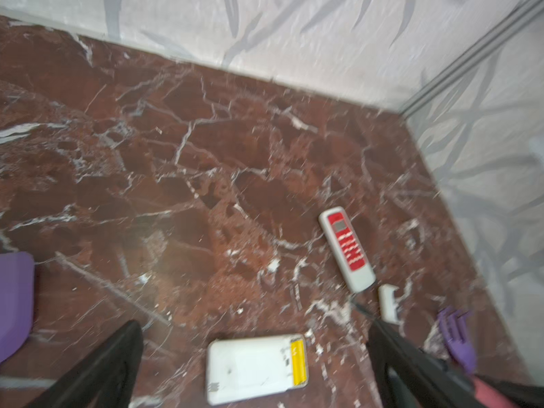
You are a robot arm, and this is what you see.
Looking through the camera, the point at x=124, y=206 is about 10.8 in away.
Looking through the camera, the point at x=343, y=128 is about 22.4 in away.
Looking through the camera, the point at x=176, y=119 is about 14.1 in away.
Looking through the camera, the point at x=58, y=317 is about 8.3 in away.
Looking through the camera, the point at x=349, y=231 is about 16.4 in away.
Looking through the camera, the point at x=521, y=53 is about 22.5 in away.
